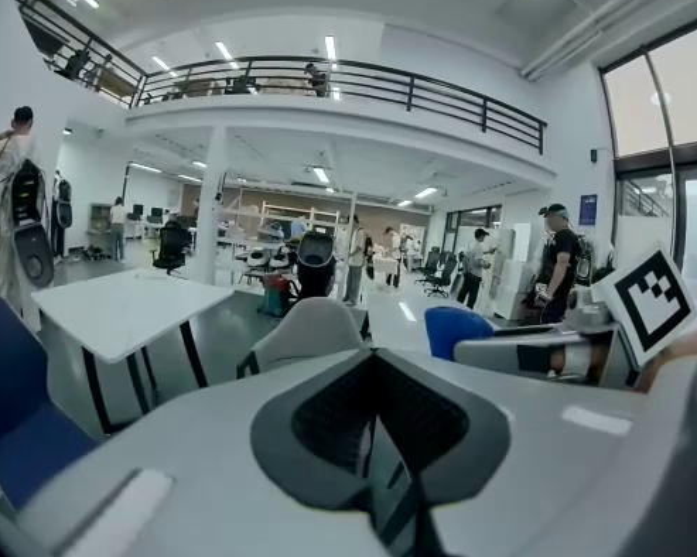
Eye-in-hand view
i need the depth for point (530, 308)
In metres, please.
about 2.80 meters
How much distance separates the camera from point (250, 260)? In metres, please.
about 2.96 meters
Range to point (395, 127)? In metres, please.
about 2.32 meters
